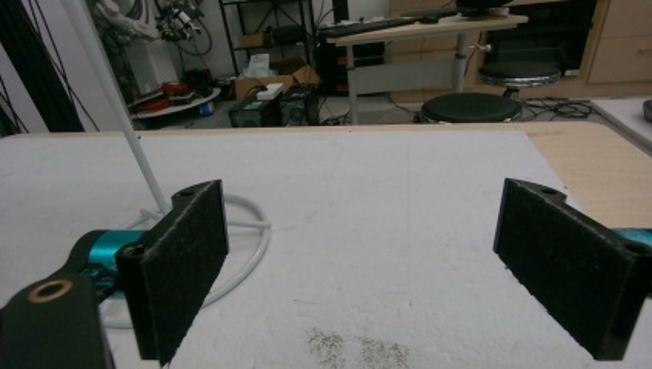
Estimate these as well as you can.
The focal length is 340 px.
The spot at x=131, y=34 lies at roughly two hundred forty-six centimetres from the camera.
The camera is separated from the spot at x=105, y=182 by thirty-seven centimetres.
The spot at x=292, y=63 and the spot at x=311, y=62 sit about eighteen centimetres from each other.
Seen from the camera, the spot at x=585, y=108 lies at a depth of two hundred seventeen centimetres.
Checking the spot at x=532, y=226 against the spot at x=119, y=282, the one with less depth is the spot at x=119, y=282.
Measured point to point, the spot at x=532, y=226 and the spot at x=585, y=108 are two hundred seventy centimetres apart.
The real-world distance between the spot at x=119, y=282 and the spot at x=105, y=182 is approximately thirty-seven centimetres.
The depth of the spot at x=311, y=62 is two hundred ninety-two centimetres.
